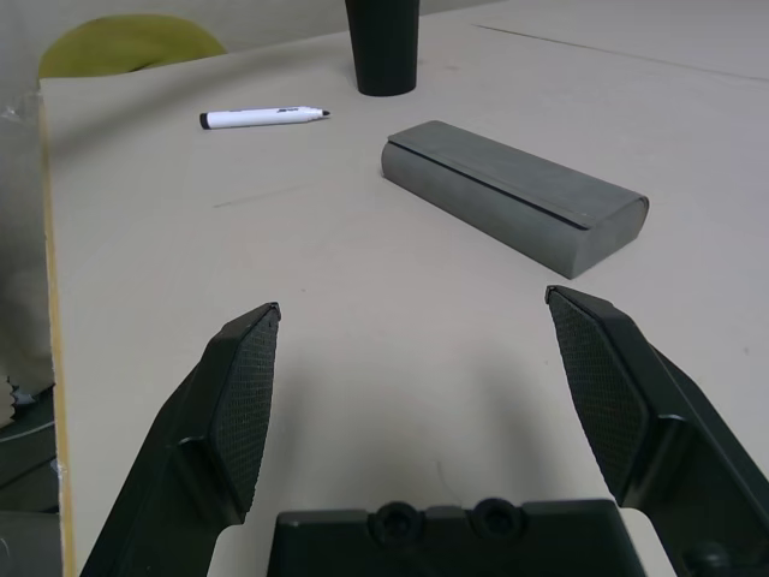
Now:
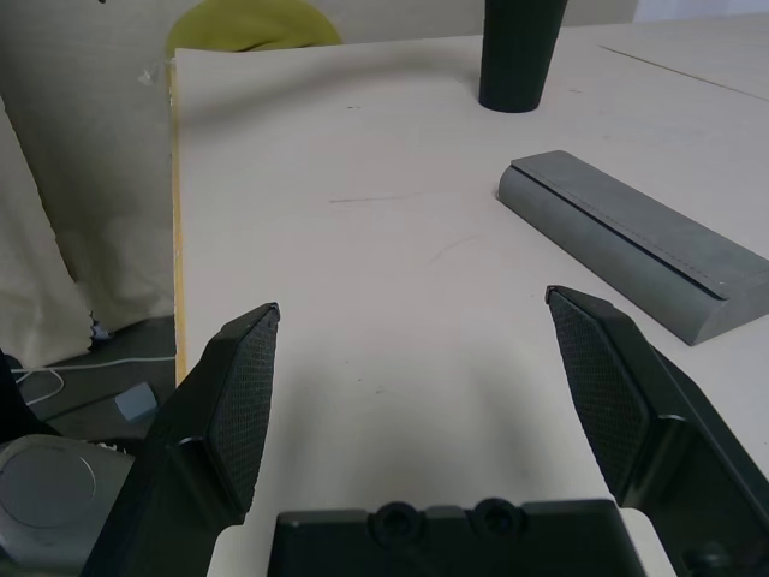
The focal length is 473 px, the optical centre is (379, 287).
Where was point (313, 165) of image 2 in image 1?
[195, 174]
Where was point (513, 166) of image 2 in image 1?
[391, 141]
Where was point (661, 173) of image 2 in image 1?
[535, 130]
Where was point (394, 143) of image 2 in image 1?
[278, 140]
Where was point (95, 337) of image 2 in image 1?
[17, 403]
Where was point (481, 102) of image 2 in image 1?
[361, 91]
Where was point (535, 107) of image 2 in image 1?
[412, 88]
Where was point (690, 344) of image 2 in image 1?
[569, 277]
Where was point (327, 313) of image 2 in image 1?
[216, 314]
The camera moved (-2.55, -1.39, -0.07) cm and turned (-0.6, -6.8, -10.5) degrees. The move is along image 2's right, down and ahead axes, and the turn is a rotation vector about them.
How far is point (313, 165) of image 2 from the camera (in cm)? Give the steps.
Match in image 1: (195, 174)
Lens distortion: small
With the camera's turn undone = (195, 174) rotated by (0.6, 6.8, 10.5) degrees = (279, 147)
Disparity in x = 279 - 313 = -34 px
Pixels from centre = 279 - 379 = -100 px
Depth = (focal length · move right - pixels from centre · move ahead) / disparity = (473 · (-2.55) - (-100) · (-0.07)) / (-34) = (-1206.15 - 7) / (-34) = -1213.15 / (-34) = 35.7 cm
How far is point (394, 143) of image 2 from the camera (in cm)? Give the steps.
Match in image 1: (278, 140)
Lens distortion: small
With the camera's turn undone = (278, 140) rotated by (0.6, 6.8, 10.5) degrees = (363, 126)
Disparity in x = 363 - 394 = -31 px
Pixels from centre = 363 - 379 = -16 px
Depth = (focal length · move right - pixels from centre · move ahead) / disparity = (473 · (-2.55) - (-16) · (-0.07)) / (-31) = (-1206.15 - 1.12) / (-31) = -1207.27 / (-31) = 38.9 cm
